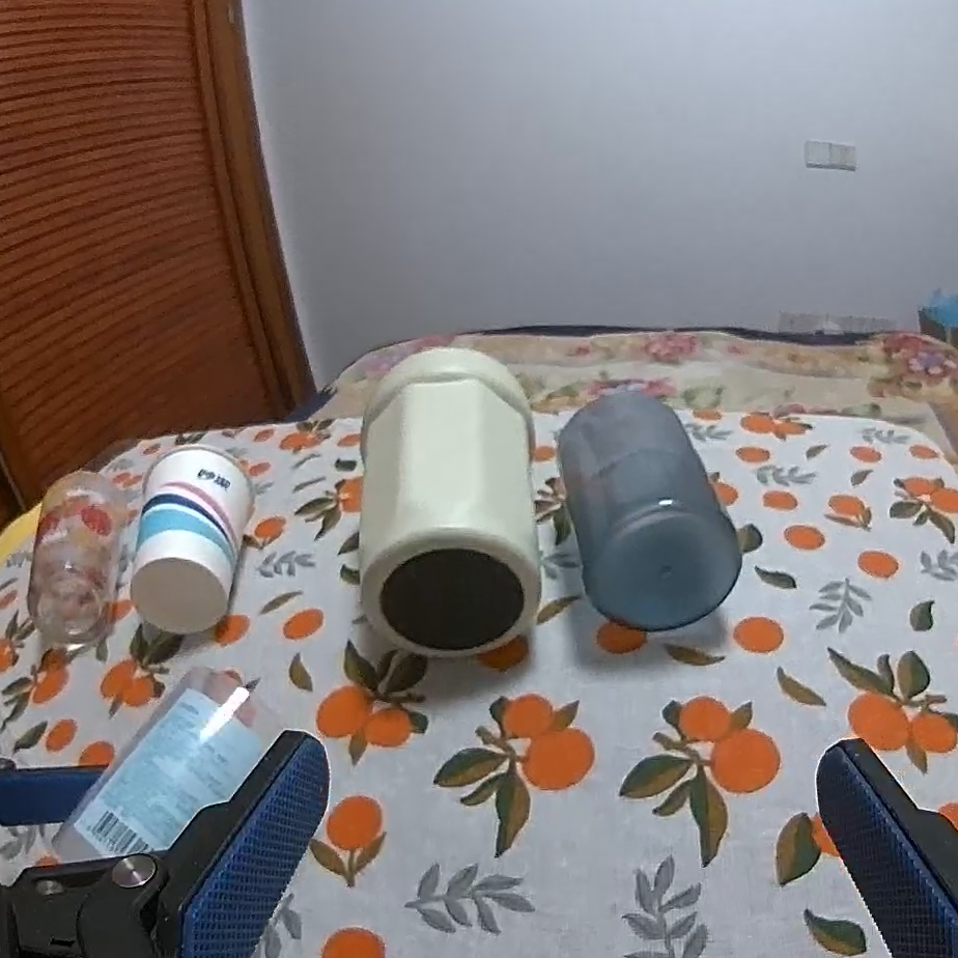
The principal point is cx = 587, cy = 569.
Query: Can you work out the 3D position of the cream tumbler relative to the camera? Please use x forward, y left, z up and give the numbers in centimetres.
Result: (21.6, 4.2, 1.3)
